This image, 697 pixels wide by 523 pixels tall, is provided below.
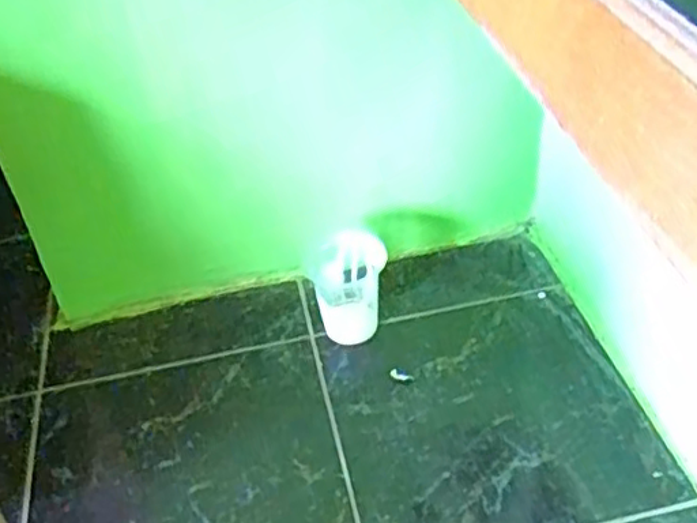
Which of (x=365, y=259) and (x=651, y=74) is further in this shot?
(x=365, y=259)

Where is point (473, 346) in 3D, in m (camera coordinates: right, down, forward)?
(0.137, 0.094, 0.854)

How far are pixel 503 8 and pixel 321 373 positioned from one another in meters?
0.52

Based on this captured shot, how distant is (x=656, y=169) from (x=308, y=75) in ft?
1.82

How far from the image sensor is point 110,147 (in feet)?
2.87

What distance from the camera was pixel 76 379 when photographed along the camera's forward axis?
885 mm

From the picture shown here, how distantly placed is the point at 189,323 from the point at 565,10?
0.67 metres

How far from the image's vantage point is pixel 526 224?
3.249 ft

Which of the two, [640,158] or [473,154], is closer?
[640,158]

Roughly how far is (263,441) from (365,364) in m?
0.14

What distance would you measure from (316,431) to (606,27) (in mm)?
554

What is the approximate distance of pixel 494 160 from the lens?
93.4 centimetres

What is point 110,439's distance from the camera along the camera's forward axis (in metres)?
0.82

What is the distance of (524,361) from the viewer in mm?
831

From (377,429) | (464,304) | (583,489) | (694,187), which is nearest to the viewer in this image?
(694,187)

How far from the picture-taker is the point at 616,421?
2.452 feet

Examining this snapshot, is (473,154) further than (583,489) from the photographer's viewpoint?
Yes

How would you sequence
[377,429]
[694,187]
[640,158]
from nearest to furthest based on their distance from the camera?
[694,187] → [640,158] → [377,429]

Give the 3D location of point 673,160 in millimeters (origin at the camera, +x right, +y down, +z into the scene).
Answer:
(114, -36, 276)

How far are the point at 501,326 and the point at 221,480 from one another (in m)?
0.35

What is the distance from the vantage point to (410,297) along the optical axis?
92.4 centimetres

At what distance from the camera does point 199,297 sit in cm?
97.6

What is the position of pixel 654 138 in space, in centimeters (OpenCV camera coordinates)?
(11.2, -4.5, 28.8)
